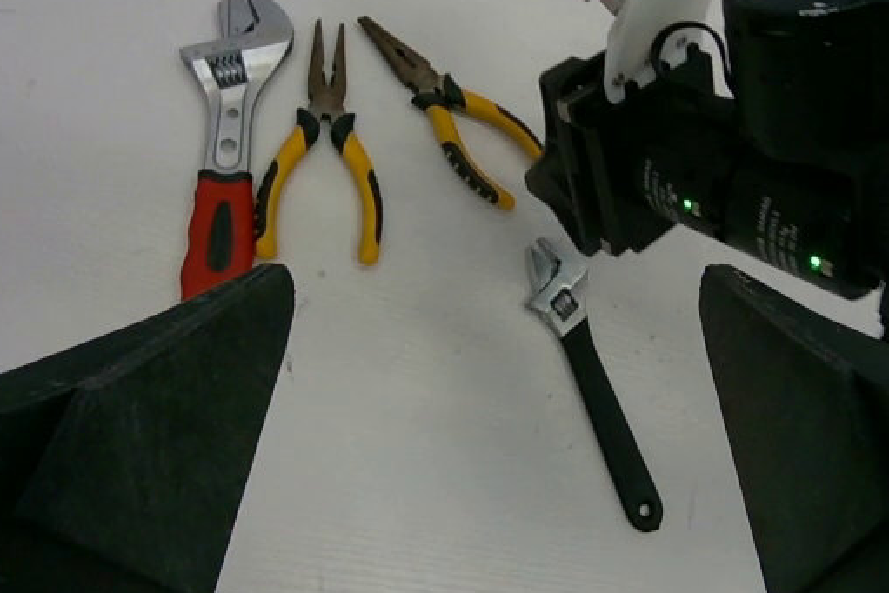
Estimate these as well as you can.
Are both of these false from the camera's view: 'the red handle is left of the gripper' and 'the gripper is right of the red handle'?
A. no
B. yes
A.
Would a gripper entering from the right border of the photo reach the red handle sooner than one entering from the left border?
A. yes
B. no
B.
